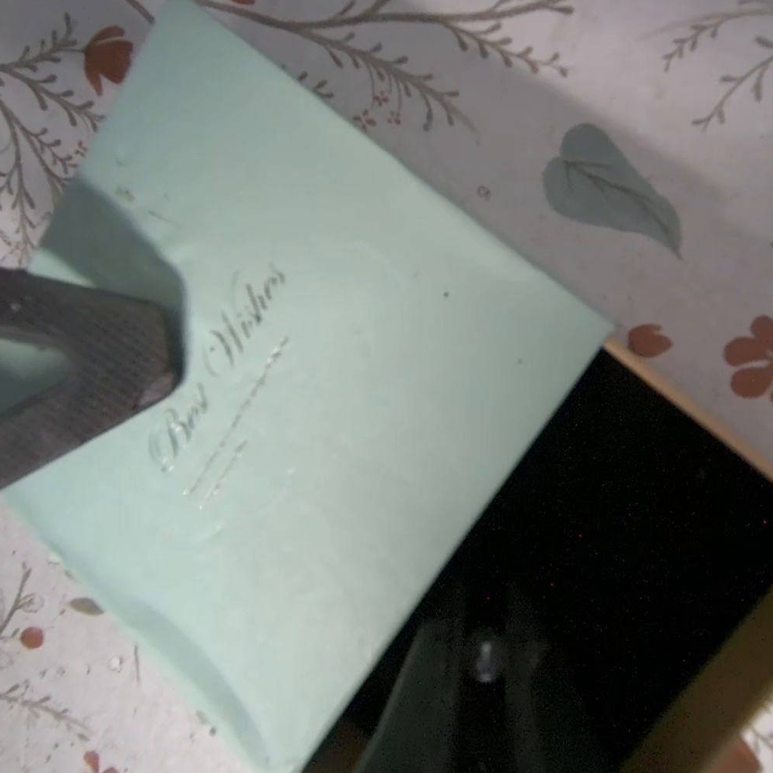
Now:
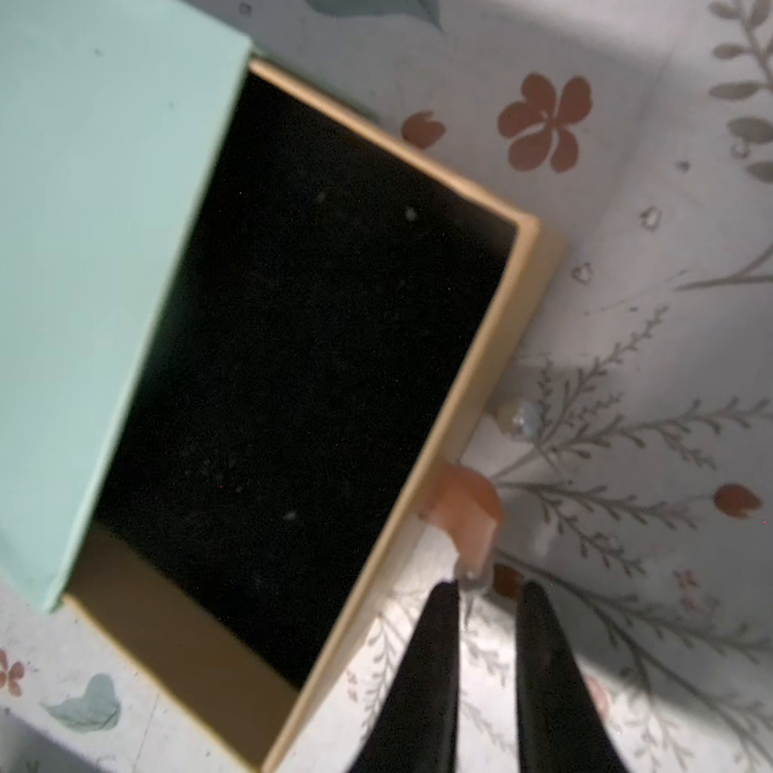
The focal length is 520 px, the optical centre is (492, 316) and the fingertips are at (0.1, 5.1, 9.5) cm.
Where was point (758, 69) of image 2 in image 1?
out of view
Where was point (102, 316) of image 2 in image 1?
[401, 528]
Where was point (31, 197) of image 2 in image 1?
[340, 401]
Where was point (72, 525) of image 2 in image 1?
[322, 715]
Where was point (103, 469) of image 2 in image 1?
[366, 671]
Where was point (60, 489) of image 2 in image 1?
[315, 682]
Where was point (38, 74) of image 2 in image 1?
[372, 293]
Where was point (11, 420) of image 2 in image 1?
[276, 601]
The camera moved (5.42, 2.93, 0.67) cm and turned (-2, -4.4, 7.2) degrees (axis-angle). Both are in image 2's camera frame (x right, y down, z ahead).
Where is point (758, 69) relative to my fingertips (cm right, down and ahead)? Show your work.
In image 1: out of view, so can't triangulate
Estimated depth ≈ 8.3 cm
Right of the camera ≈ 4.3 cm
Down from the camera ≈ -3.7 cm
From the fingertips = (right, down, depth) - fingertips = (4.3, -3.7, 8.3) - (0.1, 5.1, 9.5) = (4.2, -8.8, -1.2) cm
Between the fingers? no
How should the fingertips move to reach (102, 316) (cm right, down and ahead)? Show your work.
In image 1: (401, 528)
Lens distortion: small
Corrected for the turn = (401, 528) rotated by (2, 4.4, -7.2) degrees = (468, 512)
Disparity in x = 468 - 102 = 366 px
Pixels from centre = 468 - 492 = -24 px
Depth = (focal length * move right - pixels from centre * move ahead) / disparity = (520 * 5.42 - (-24) * 0.67) / 366 = (2818.4 - (-16.08)) / 366 = 2834.48 / 366 = 7.7 cm
Right of the camera = (x - centre x) * depth / focal length = (102 - 492) * 7.7 / 520 = -5.8 cm
Down from the camera = (y - centre y) * depth / focal length = (316 - 316) * 7.7 / 520 = 0.0 cm
From the fingertips = (right, down, depth) - fingertips = (-5.8, 0.0, 7.7) - (0.1, 5.1, 9.5) = (-5.9, -5.1, -1.8) cm
Between the fingers? no
